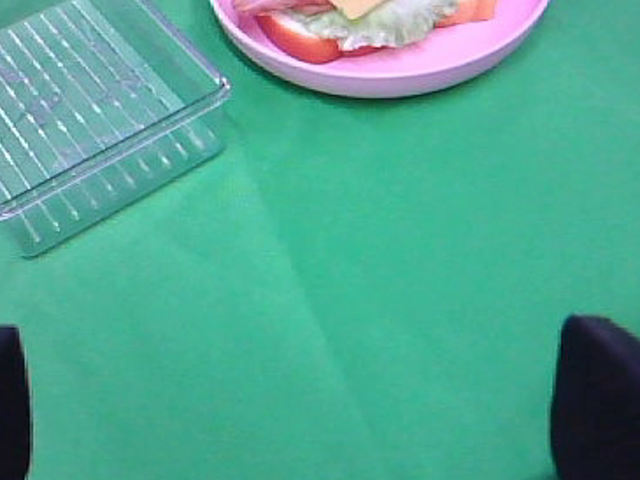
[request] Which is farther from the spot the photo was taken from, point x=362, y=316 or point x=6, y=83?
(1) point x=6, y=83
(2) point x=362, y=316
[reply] (1) point x=6, y=83
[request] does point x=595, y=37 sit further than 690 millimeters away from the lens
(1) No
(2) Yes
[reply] (1) No
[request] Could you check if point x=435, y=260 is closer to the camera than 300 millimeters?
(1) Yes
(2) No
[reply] (2) No
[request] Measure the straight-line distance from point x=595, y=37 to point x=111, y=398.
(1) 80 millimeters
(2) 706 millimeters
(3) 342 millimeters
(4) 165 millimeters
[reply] (3) 342 millimeters
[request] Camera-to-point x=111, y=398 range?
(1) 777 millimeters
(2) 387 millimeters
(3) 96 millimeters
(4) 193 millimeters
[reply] (2) 387 millimeters
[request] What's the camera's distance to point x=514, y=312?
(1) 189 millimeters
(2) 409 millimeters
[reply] (2) 409 millimeters
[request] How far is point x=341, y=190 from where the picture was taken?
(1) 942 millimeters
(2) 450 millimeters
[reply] (2) 450 millimeters
